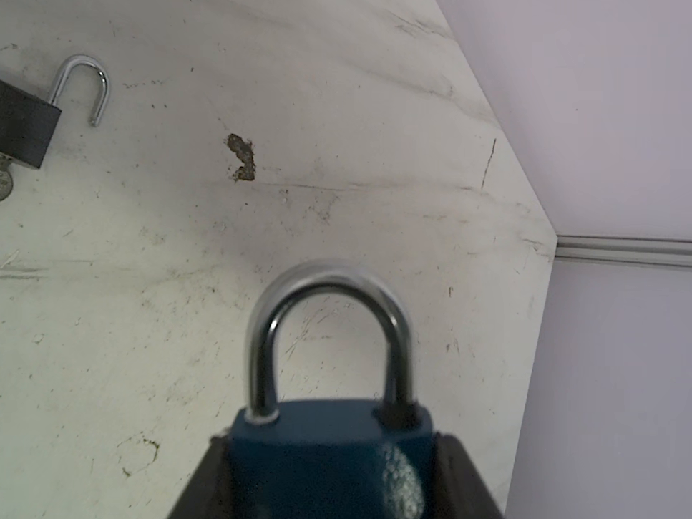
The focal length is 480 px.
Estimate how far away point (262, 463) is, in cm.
8.7
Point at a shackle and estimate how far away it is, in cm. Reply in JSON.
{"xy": [399, 404], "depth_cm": 9.3}
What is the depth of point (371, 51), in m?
0.419
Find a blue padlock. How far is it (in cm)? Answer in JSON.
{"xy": [332, 463], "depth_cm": 8.6}
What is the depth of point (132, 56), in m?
0.262
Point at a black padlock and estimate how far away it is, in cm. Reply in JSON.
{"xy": [12, 120], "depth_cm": 21.1}
